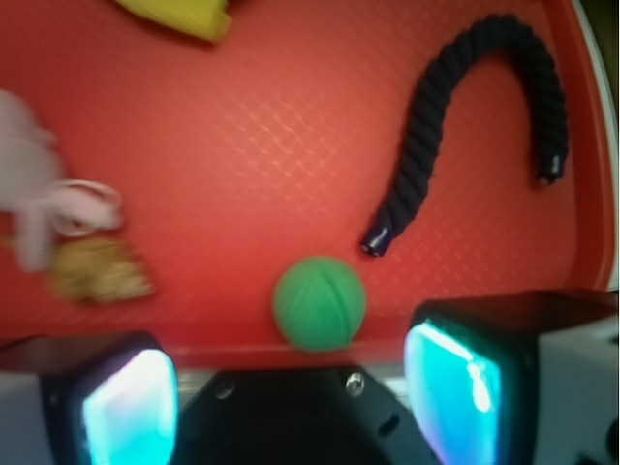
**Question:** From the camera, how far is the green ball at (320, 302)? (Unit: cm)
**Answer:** about 13.5 centimetres

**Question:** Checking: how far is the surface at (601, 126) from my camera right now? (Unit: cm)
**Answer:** about 16.9 centimetres

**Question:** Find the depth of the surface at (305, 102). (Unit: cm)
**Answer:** about 16.4 centimetres

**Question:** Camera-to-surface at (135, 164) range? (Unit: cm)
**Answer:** about 15.6 centimetres

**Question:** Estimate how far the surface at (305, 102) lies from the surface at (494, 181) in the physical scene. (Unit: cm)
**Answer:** about 11.3 centimetres

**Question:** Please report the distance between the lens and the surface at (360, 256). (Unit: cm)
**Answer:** about 16.6 centimetres

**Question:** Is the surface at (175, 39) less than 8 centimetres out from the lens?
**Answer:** nope

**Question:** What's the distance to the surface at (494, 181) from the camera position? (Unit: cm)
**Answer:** about 17.2 centimetres

